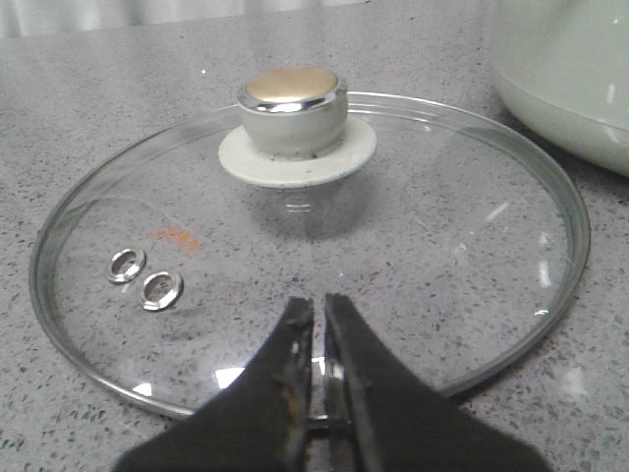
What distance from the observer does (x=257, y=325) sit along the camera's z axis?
179 mm

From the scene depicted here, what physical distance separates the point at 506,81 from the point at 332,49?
234mm

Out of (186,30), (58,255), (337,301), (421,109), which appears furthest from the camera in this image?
(186,30)

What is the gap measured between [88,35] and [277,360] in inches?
23.90

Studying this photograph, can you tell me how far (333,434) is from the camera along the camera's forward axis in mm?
97

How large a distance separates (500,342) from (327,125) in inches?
4.12

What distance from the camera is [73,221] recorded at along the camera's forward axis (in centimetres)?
24.9

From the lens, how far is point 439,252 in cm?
20.3

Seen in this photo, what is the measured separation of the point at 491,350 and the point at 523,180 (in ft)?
0.366

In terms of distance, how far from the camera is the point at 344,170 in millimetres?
197

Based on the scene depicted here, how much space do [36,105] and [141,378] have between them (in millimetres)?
319

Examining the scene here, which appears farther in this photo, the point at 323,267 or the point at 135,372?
the point at 323,267

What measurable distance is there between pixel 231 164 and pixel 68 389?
0.102m

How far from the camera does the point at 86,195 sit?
0.269 m

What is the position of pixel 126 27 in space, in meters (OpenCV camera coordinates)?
(-0.231, -0.232, 0.598)

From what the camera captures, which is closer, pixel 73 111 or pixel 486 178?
pixel 486 178

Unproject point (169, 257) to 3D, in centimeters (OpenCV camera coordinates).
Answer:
(-6.5, 1.8, 21.7)

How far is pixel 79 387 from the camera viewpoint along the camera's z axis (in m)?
0.163

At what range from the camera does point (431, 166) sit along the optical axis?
0.859 feet

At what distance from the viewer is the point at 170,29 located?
574mm

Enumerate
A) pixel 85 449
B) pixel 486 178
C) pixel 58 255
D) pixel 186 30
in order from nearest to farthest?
pixel 85 449 < pixel 58 255 < pixel 486 178 < pixel 186 30

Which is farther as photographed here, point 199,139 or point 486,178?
point 199,139

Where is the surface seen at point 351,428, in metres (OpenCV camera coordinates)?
(0.005, 0.028, 0.064)
